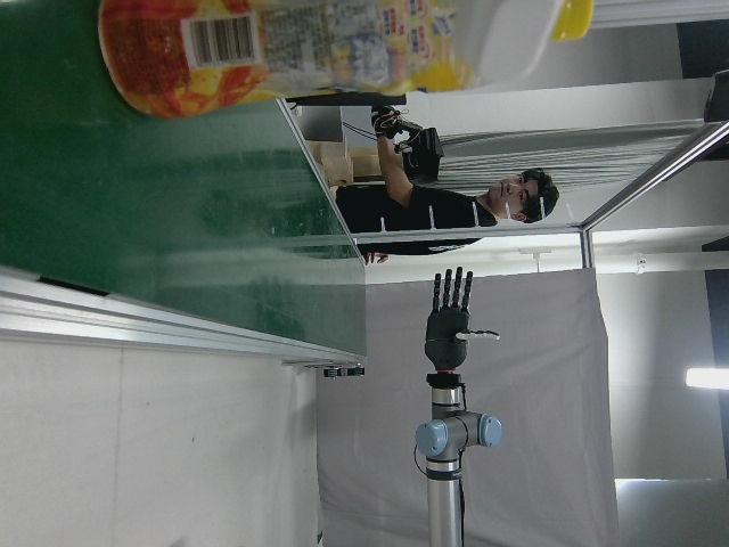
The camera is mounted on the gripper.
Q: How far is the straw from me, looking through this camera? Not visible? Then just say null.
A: null
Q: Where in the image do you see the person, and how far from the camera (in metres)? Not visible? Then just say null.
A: <456, 211>, 2.1 meters
